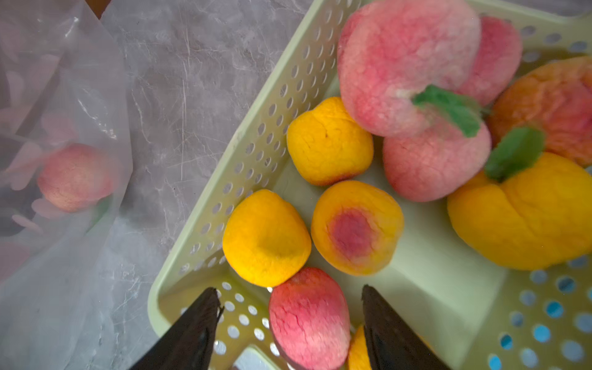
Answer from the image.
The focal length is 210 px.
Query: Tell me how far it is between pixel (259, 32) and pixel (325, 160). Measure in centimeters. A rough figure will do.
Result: Roughly 18 cm.
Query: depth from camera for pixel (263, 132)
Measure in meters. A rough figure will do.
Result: Somewhere near 0.15 m.
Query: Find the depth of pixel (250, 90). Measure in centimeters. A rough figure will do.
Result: 23 cm, roughly.
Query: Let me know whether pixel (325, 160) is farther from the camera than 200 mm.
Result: no
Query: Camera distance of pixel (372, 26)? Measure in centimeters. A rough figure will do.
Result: That's 10 cm.
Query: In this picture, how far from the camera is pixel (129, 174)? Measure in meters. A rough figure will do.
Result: 0.25 m.
